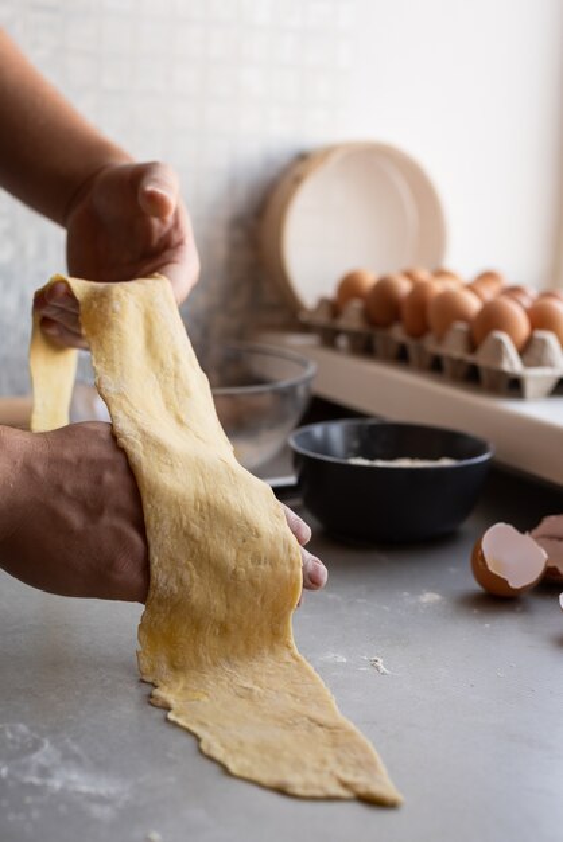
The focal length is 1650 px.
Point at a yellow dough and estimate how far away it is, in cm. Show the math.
Position in the image: (209, 558)
Opposite edges: (92, 284), (310, 796)
Size in pixels = √((310 - 92)² + (796 - 284)²) = 556 px
Real size ≈ 35.1 cm
Depth = focal length · real size / size in pixels = 1650 · 35.1 / 556 = 104.2 cm
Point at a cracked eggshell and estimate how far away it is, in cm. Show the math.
Position in the image: (507, 561)
Opposite edges: (474, 546), (542, 576)
Size in pixels = √((542 - 474)² + (576 - 546)²) = 74 px
Real size ≈ 5.3 cm
Depth = focal length · real size / size in pixels = 1650 · 5.3 / 74 = 118.2 cm
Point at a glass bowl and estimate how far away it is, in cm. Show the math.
Position in the image: (237, 396)
Opposite edges: (73, 396), (307, 398)
Size in pixels = √((307 - 73)² + (398 - 396)²) = 234 px
Real size ≈ 20.1 cm
Depth = focal length · real size / size in pixels = 1650 · 20.1 / 234 = 141.7 cm
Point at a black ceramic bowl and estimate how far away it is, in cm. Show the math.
Position in the image: (387, 483)
Opposite edges: (298, 472), (481, 486)
Size in pixels = √((481 - 298)² + (486 - 472)²) = 184 px
Real size ≈ 14.3 cm
Depth = focal length · real size / size in pixels = 1650 · 14.3 / 184 = 128.2 cm
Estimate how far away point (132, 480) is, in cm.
103.3
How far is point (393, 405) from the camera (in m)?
1.58
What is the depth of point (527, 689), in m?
1.06
